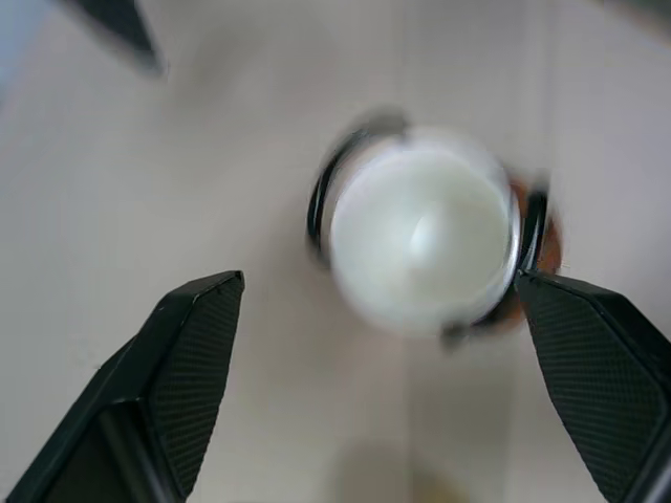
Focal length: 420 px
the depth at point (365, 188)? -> 186mm
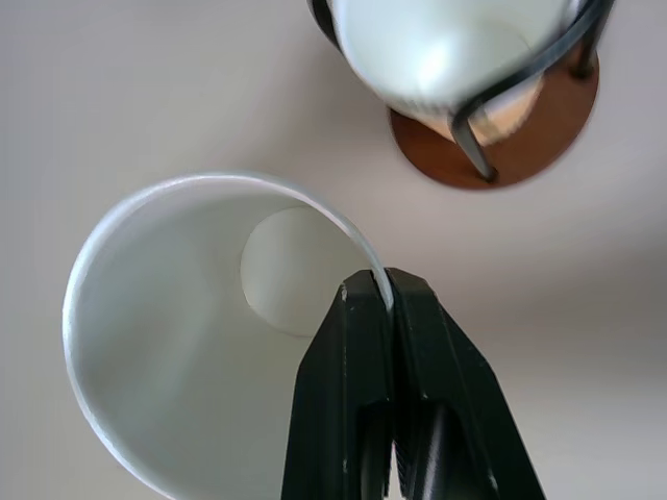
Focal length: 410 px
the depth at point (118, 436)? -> 85mm
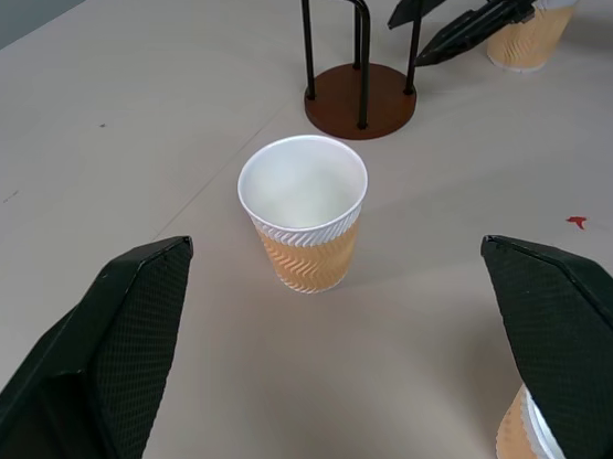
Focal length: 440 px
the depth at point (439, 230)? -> 323mm
